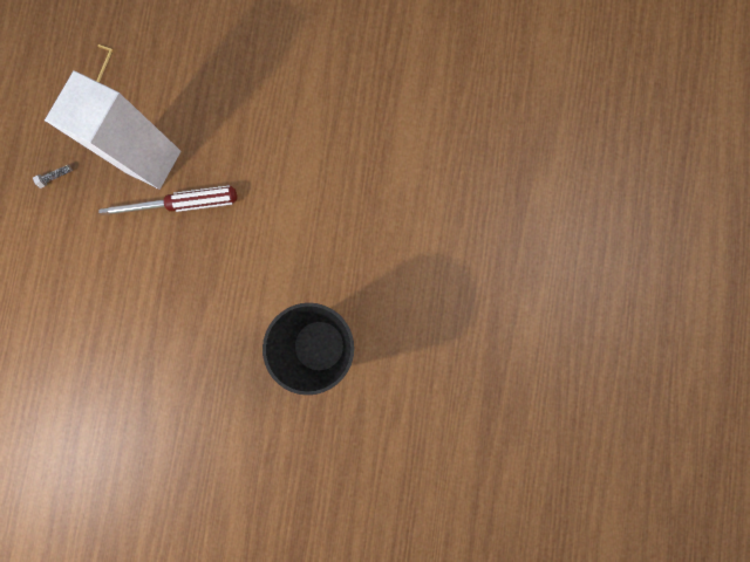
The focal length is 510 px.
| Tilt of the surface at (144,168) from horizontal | 90 degrees |
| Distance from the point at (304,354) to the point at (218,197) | 7 inches |
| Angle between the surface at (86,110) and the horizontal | 0 degrees |
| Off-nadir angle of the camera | 6 degrees |
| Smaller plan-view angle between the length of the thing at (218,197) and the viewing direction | 81 degrees |
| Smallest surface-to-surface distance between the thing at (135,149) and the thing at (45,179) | 2 inches |
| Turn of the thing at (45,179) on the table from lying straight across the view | 26 degrees |
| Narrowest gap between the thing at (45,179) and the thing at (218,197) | 2 inches |
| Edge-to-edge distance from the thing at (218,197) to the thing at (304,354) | 6 inches |
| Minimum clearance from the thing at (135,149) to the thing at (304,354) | 8 inches |
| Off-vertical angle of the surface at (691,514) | 90 degrees |
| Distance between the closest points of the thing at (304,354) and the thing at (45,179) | 11 inches |
